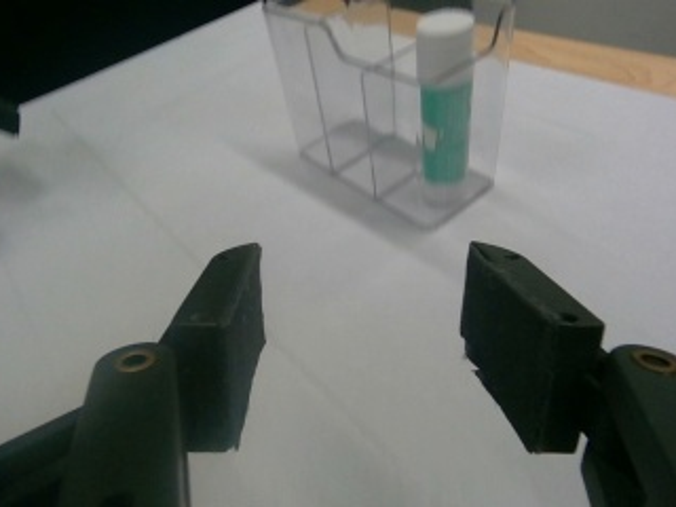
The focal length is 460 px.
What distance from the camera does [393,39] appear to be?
0.280 meters

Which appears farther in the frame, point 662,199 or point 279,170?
point 279,170

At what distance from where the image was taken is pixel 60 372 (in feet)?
0.730

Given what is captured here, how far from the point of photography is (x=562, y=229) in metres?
0.240

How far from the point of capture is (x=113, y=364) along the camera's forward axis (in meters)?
0.067

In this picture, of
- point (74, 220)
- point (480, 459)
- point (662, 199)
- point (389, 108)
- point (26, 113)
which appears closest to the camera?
point (480, 459)

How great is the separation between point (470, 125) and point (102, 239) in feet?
0.769

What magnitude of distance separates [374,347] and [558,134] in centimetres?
19.4

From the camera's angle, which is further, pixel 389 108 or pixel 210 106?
pixel 210 106

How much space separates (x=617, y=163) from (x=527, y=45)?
212mm

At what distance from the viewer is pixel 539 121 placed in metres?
0.311

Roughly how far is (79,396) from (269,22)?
22.2 centimetres

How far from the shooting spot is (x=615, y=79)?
0.366m

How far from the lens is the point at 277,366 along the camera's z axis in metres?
0.207

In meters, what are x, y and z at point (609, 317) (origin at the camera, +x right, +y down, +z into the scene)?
(0.117, 0.028, 0.201)

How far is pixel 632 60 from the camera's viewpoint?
38.3cm

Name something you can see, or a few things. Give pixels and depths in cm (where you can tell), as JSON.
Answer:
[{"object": "glue stick", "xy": [444, 100], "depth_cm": 20.5}, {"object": "clear divided organiser", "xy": [372, 117]}]

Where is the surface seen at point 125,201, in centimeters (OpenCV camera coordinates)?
(-15.0, -3.7, 31.8)
